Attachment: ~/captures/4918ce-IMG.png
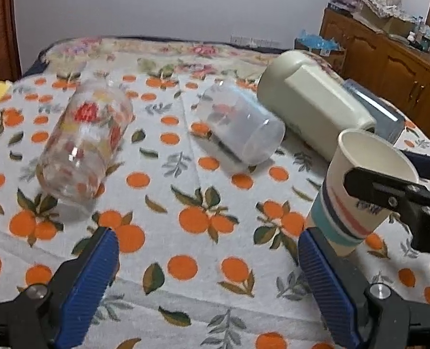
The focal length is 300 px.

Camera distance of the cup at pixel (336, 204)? ~18.5 cm
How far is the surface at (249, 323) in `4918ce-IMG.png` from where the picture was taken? ~17.4 cm
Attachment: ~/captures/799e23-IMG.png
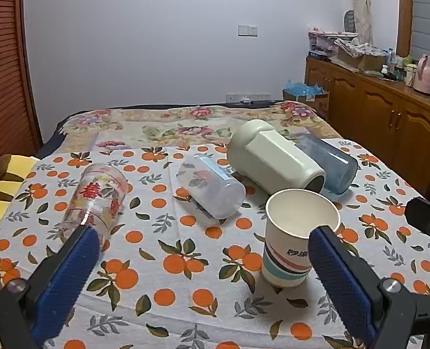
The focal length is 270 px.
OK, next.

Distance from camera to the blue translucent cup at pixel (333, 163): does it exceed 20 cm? Yep
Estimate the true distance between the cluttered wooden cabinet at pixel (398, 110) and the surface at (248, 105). ~94.5 cm
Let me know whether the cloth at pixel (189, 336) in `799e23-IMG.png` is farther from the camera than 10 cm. Yep
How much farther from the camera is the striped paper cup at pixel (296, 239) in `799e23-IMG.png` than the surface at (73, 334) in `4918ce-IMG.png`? 14.6 cm
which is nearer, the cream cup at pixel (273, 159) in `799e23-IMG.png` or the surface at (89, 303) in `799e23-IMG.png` The surface at (89, 303) in `799e23-IMG.png`
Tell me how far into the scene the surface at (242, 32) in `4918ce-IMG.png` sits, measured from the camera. ~211.5 cm
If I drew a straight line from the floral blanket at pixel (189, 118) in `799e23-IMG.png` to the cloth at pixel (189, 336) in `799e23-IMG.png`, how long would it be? ~125.5 cm
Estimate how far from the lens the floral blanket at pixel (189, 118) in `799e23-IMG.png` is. ~138.3 cm
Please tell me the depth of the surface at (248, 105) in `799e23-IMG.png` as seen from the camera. ~158.1 cm
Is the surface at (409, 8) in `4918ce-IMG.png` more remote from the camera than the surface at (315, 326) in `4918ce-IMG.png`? Yep
